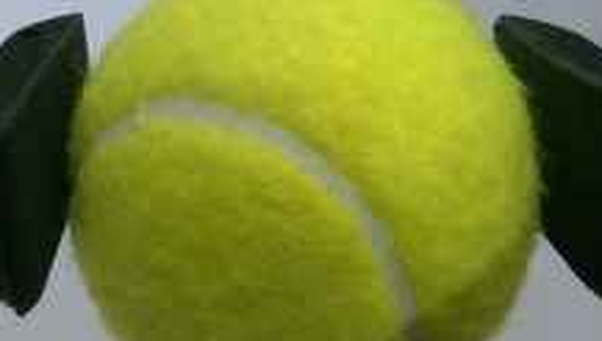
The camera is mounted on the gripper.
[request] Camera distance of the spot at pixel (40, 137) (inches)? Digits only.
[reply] 3.2
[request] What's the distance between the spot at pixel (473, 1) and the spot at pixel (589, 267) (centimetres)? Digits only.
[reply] 39.7
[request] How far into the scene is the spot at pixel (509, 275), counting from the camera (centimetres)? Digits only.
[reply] 8.3
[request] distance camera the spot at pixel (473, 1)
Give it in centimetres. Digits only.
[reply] 45.1
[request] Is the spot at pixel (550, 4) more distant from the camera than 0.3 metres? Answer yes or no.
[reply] yes
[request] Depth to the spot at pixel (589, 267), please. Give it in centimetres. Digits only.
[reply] 9.0
